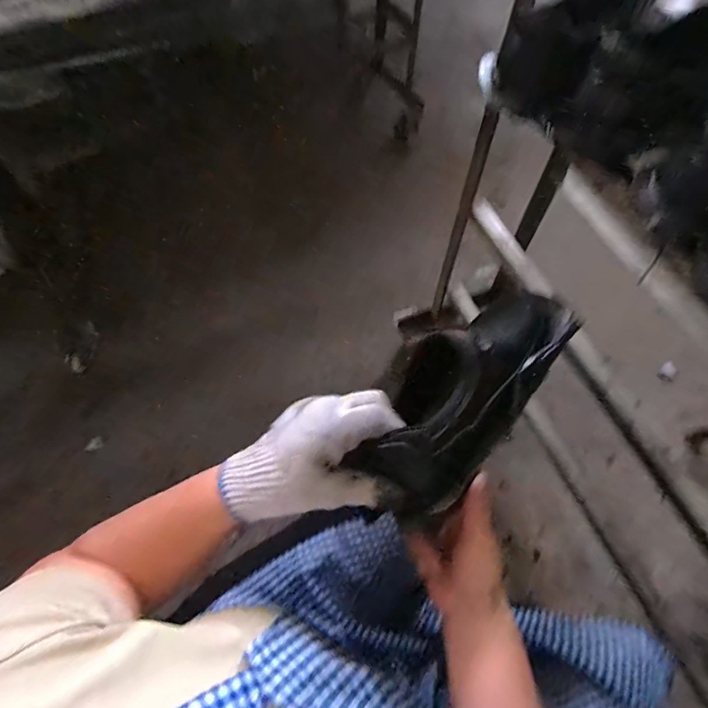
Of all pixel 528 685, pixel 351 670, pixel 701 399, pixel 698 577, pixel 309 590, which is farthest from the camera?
pixel 701 399

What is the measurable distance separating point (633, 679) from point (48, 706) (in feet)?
1.854

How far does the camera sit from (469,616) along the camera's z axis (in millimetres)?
371

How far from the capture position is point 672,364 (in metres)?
1.140

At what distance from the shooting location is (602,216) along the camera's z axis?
732 millimetres

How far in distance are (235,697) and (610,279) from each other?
123.0cm

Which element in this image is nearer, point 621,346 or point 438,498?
point 438,498

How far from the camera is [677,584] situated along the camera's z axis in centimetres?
97.8

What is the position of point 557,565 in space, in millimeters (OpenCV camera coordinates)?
(456, 473, 981)

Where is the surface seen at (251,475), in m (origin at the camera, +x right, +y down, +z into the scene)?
(-0.077, 0.092, 0.330)

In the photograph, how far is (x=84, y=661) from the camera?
237mm

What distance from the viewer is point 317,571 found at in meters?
0.518

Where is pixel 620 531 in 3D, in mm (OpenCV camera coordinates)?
(634, 423, 1044)

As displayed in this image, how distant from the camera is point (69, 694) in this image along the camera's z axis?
0.218 m

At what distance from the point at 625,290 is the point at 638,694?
3.071 ft

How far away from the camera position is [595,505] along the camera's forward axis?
109.2 centimetres

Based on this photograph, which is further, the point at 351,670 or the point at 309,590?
the point at 309,590

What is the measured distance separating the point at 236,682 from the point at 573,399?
1.103 m

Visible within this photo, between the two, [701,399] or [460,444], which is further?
[701,399]

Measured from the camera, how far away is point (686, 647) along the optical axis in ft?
3.119

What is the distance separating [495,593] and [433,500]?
0.334 feet

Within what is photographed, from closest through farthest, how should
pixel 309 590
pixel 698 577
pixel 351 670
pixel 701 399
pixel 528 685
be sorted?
pixel 351 670, pixel 528 685, pixel 309 590, pixel 698 577, pixel 701 399

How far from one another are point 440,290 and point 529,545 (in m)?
0.629
